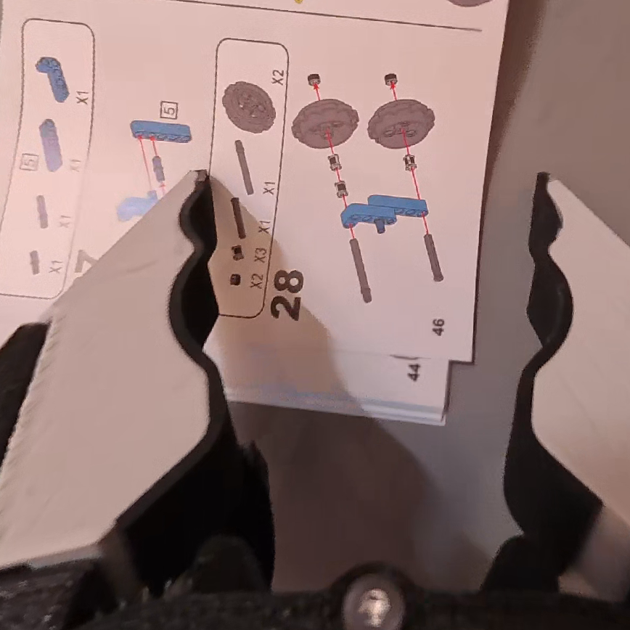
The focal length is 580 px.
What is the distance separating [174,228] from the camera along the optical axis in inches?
4.42

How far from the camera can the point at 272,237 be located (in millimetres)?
154

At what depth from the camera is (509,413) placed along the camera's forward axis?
149mm

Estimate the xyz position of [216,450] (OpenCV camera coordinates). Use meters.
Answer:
(-0.011, 0.015, 0.075)

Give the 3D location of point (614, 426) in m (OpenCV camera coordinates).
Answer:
(0.038, 0.013, 0.072)

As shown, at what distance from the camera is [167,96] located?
0.155m

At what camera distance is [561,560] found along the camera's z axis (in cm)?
6.0

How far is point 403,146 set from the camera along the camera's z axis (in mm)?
151

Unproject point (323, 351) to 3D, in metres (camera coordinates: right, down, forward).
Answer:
(0.003, 0.008, 0.152)

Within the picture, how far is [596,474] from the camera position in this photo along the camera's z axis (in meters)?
0.067

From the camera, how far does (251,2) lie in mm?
143

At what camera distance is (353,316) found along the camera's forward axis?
152mm
